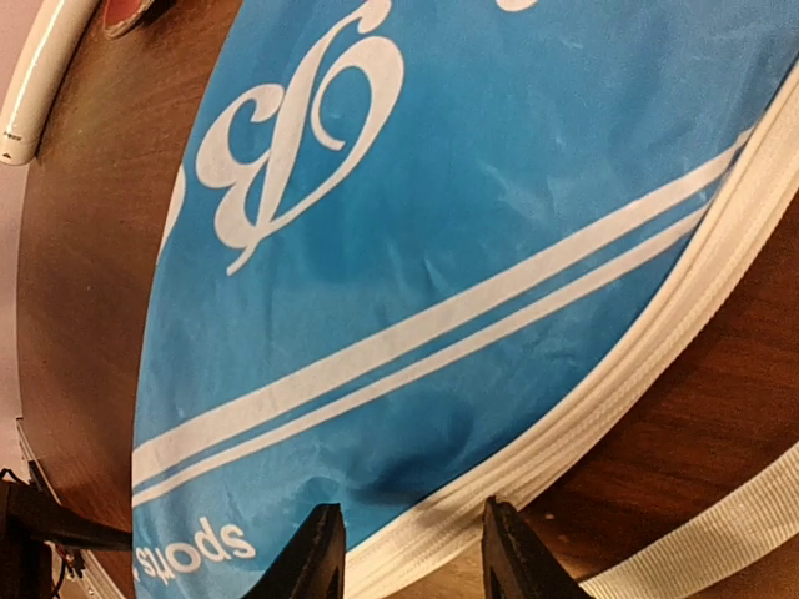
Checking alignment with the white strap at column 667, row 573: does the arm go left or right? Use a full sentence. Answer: The lateral correction needed for the white strap at column 667, row 573 is to the right.
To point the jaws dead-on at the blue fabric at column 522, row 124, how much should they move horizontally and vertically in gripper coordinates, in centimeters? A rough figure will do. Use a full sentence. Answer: It's 3 centimeters right and 9 centimeters up in the gripper's frame.
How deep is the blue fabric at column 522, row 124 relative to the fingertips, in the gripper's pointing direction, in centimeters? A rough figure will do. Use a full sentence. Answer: Only counting the approach direction, the blue fabric at column 522, row 124 is forward of the fingertip plane by 4 centimeters.
